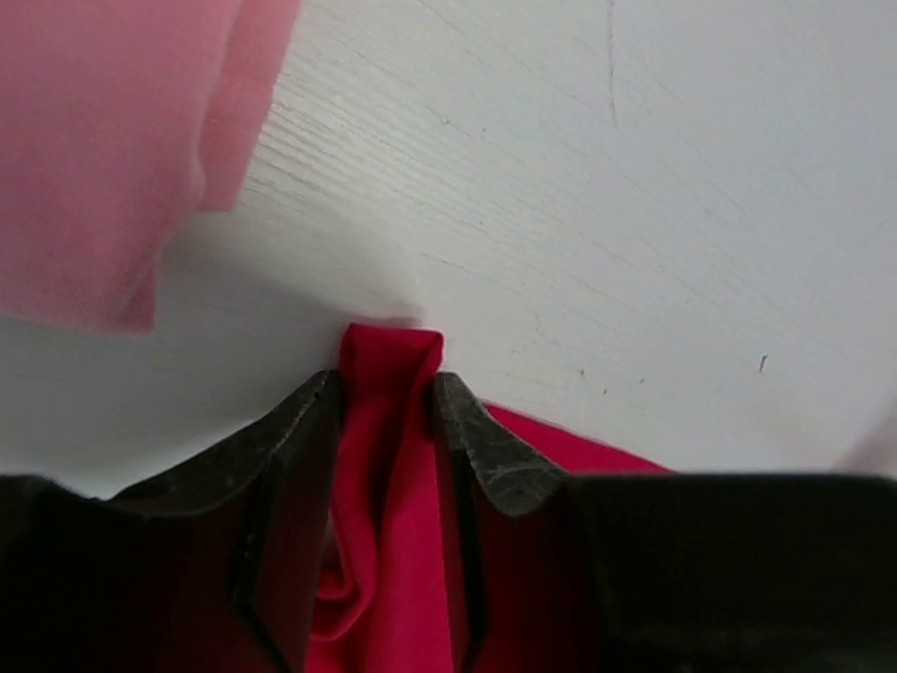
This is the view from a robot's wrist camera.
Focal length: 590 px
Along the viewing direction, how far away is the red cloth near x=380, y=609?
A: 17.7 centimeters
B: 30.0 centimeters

A: 17.7 centimeters

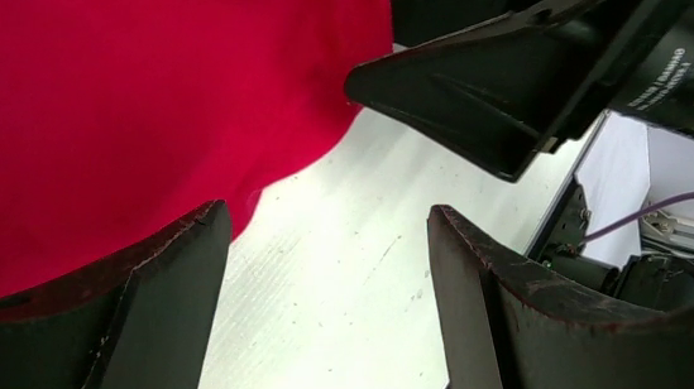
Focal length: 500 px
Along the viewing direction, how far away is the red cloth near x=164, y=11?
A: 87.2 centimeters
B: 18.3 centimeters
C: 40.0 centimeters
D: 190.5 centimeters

B: 18.3 centimeters

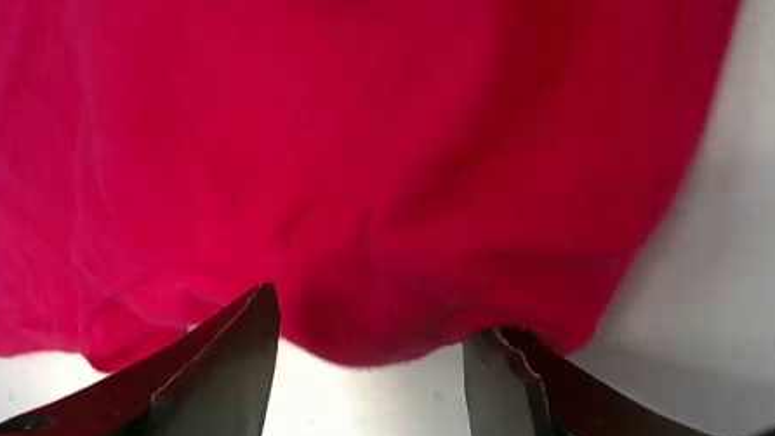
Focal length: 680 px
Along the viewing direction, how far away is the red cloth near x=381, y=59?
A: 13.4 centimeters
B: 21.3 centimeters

A: 13.4 centimeters

